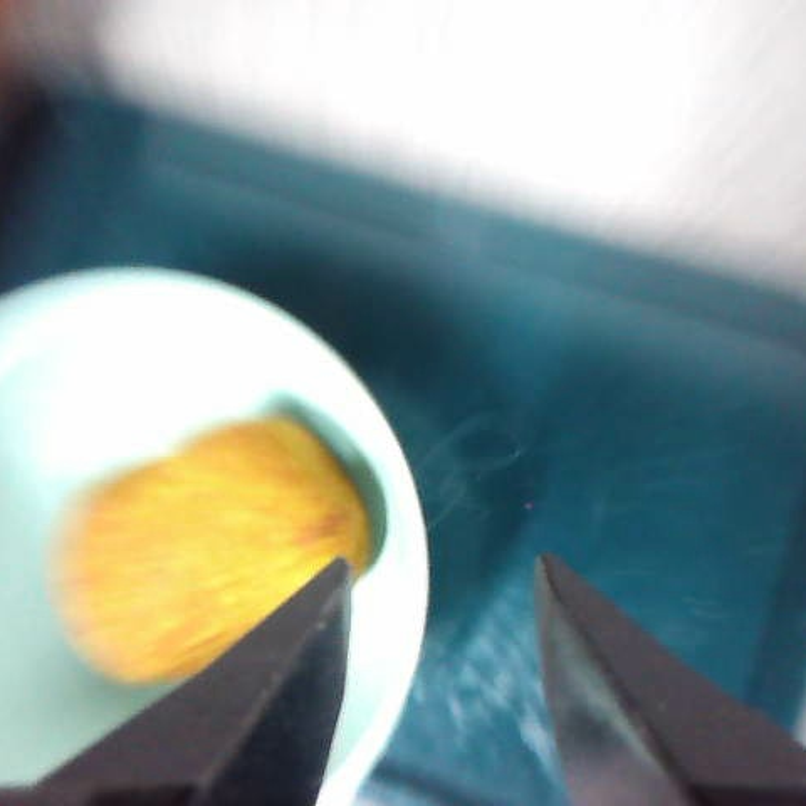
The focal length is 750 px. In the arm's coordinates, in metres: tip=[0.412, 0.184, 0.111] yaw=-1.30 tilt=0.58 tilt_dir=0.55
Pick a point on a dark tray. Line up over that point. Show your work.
Dark tray: pixel (645, 418)
Spot straight below the gripper: (491, 568)
Error right in the picture ≈ 0.040 m
Error up in the picture ≈ 0.039 m
Picture right, in the arm's axes = (cos(yaw), sin(yaw)) = (cos(-1.30), sin(-1.30)) = (0.267, -0.964)
Picture up, in the arm's axes = (-sin(yaw), cos(yaw)) = (0.964, 0.267)
Move = error right × picture right + error up × picture up = 0.040 × (0.267, -0.964) + 0.039 × (0.964, 0.267) = (0.048, -0.028) m
New position = tip + move = (0.412, 0.184) + (0.048, -0.028) = (0.460, 0.156) m
Distance to move = √(0.048² + (-0.028)²) = 0.056 m
Already lined up (within 0.02 m)? 0.056 ≥ 0.02, so no
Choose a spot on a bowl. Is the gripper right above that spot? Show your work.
Bowl: pixel (84, 373)
Spot straight below the gripper: (491, 568)
Error right in the picture ≈ -0.094 m
Error up in the picture ≈ 0.046 m
Picture right, in the arm's axes = (cos(yaw), sin(yaw)) = (cos(-1.30), sin(-1.30)) = (0.267, -0.964)
Picture up, in the arm's axes = (-sin(yaw), cos(yaw)) = (0.964, 0.267)
Move = error right × picture right + error up × picture up = -0.094 × (0.267, -0.964) + 0.046 × (0.964, 0.267) = (0.019, 0.103) m
New position = tip + move = (0.412, 0.184) + (0.019, 0.103) = (0.431, 0.287) m
Distance to move = √(0.019² + 0.103²) = 0.105 m
Lined up (within 0.02 m)? 0.105 ≥ 0.02, so no
